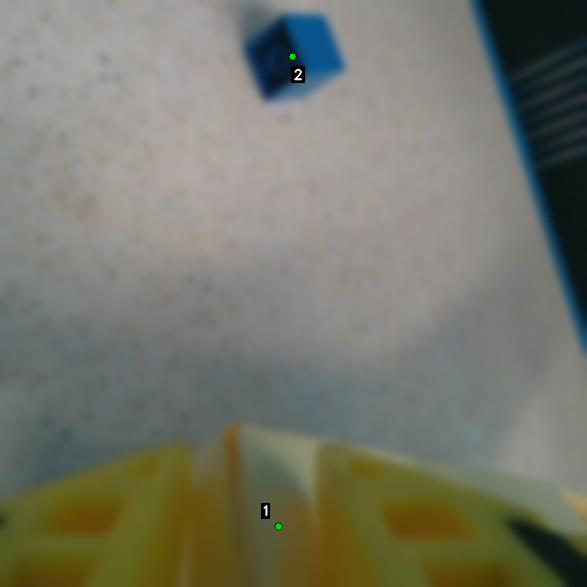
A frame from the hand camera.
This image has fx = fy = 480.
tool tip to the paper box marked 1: 12 millimetres
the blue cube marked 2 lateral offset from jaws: right by 19 millimetres
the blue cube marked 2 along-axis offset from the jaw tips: 206 millimetres
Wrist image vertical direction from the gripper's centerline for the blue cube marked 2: up
